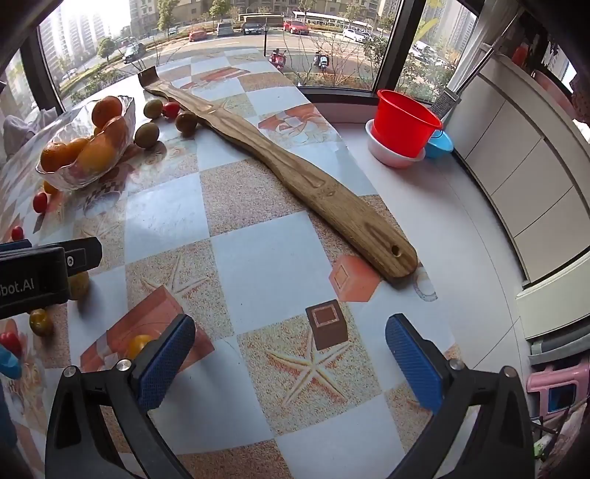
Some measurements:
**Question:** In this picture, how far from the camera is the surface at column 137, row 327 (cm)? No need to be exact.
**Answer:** Approximately 11 cm

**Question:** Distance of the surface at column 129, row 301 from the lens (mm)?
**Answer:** Approximately 116 mm

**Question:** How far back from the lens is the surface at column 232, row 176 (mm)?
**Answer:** Approximately 163 mm

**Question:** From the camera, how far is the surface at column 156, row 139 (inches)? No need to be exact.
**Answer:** Approximately 7 in

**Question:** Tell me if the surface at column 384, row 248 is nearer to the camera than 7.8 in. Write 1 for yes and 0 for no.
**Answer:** 1

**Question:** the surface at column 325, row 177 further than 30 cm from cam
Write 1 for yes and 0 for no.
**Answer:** 0

